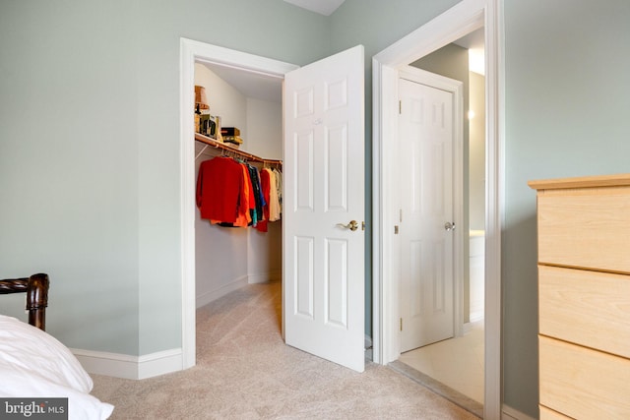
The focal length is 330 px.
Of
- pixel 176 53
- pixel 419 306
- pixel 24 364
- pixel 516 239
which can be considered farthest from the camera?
pixel 419 306

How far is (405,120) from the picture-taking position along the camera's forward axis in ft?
8.35

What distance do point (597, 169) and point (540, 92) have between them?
0.41 m

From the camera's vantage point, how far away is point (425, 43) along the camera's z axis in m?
2.03

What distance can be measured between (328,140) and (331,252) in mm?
793

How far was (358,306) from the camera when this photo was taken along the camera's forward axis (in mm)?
2191

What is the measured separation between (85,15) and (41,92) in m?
0.57

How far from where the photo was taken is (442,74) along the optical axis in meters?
2.87

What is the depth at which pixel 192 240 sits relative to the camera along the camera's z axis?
232 centimetres

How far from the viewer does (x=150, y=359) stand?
217 centimetres

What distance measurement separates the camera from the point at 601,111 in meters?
1.27

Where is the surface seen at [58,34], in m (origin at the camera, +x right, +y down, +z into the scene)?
(-1.66, -1.13, 2.16)

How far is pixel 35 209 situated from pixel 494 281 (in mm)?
2755

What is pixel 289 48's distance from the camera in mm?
2715

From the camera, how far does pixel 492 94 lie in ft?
5.34

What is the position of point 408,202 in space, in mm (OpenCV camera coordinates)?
(720, -61, 2584)

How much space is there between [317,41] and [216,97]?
172 cm

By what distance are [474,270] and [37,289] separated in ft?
10.5

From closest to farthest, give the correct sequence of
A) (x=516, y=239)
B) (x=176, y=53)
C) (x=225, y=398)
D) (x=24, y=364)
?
(x=24, y=364)
(x=516, y=239)
(x=225, y=398)
(x=176, y=53)

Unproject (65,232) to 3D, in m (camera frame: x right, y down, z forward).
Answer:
(-1.62, 0.15, 2.17)

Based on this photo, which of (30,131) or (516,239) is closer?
(516,239)

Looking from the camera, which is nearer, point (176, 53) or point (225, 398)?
point (225, 398)

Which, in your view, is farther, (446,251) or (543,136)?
(446,251)
